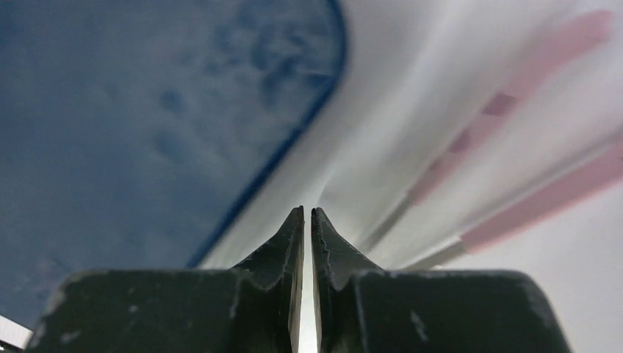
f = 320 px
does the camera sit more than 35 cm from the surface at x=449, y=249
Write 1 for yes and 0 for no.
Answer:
0
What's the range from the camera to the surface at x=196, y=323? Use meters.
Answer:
Around 0.031 m
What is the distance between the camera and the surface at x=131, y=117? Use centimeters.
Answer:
Around 16.5 cm
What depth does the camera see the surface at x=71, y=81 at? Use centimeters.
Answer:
Around 16.2 cm
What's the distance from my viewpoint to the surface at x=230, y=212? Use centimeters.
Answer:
Around 17.9 cm
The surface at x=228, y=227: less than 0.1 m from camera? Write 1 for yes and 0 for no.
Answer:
0
